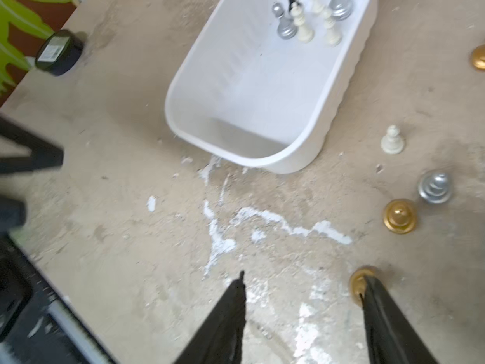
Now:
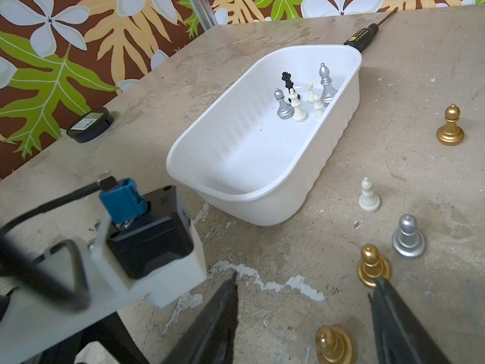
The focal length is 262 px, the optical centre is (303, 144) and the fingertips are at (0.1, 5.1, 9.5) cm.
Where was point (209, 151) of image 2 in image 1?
[207, 89]
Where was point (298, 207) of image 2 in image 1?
[317, 153]
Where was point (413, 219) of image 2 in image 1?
[445, 175]
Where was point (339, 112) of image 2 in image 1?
[358, 38]
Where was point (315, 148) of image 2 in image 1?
[334, 93]
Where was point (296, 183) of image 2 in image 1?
[315, 136]
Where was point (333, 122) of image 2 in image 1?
[352, 52]
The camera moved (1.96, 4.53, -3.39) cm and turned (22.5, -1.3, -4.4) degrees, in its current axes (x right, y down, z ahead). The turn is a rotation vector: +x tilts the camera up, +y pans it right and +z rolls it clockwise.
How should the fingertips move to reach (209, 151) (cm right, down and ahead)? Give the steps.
Same point in image 1: (207, 89)
Lens distortion: small, but non-square pixels can throw off triangulation
Depth by eye ≈ 33.2 cm
Right of the camera = (x - centre x) * depth / focal length = (209 - 303) * 33.2 / 262 = -11.9 cm
Down from the camera = (y - centre y) * depth / focal length = (151 - 144) * 33.2 / 262 = 0.9 cm
From the fingertips = (right, down, depth) - fingertips = (-11.9, 0.9, 33.2) - (0.1, 5.1, 9.5) = (-12.0, -4.2, 23.7) cm
Is that point where the fingertips would close? no
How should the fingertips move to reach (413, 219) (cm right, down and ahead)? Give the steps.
Same point in image 1: (445, 175)
Lens distortion: small
Corrected for the turn = (445, 175) rotated by (-22.5, 1.3, 4.4) degrees = (467, 306)
Parallax in y = 306 - 219 = 87 px
Pixels from centre = 306 - 144 = 162 px
Depth = (focal length * move down - pixels from centre * move ahead) / parallax = (262 * 4.53 - 162 * (-3.39)) / 87 = (1186.86 - (-549.18)) / 87 = 1736.04 / 87 = 20.0 cm
Right of the camera ≈ 8.4 cm
Down from the camera ≈ 5.4 cm
From the fingertips = (right, down, depth) - fingertips = (8.4, 5.4, 20.0) - (0.1, 5.1, 9.5) = (8.3, 0.3, 10.5) cm
Is that point where the fingertips would close? no
